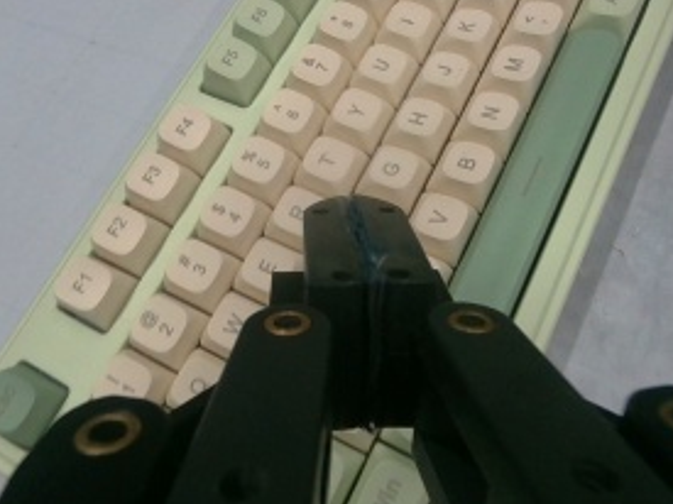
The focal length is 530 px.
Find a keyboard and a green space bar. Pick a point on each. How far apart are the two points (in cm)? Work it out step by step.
Keyboard: pixel (444, 99), depth ≈ 16.2 cm
Green space bar: pixel (510, 233), depth ≈ 14.4 cm
Offset across the image ≈ 4.5 cm
Depth offset = 16.2 - 14.4 = 1.8 cm
Straight-line distance = √(offset across the image² + depth offset²) = √(4.5² + 1.8²) = 4.8 cm
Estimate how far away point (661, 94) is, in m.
0.181
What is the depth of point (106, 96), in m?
0.230
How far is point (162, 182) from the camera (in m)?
0.161
